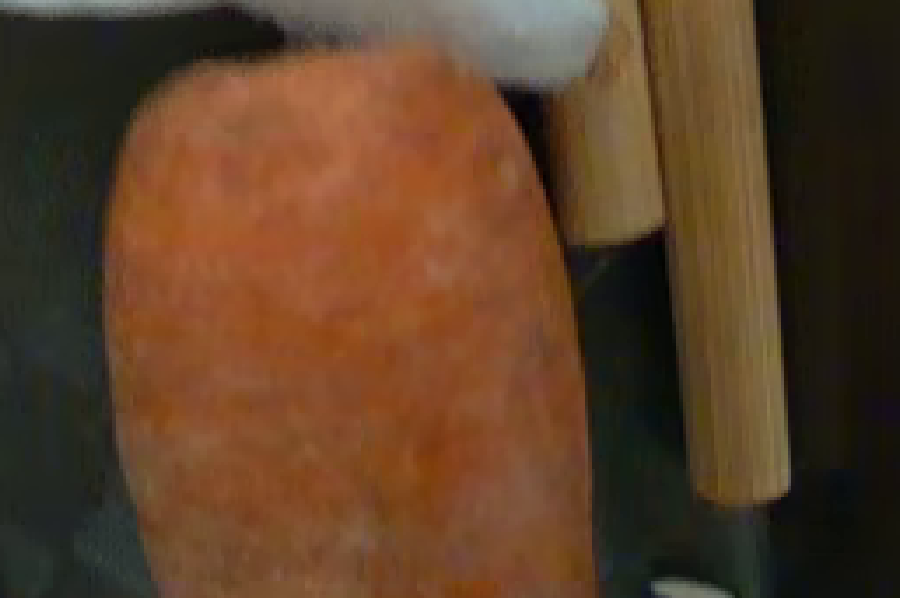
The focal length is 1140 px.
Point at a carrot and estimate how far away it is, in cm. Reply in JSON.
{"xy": [348, 396], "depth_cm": 5.7}
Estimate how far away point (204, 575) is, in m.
0.062
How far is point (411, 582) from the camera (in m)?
0.060
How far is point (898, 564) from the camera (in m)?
0.088
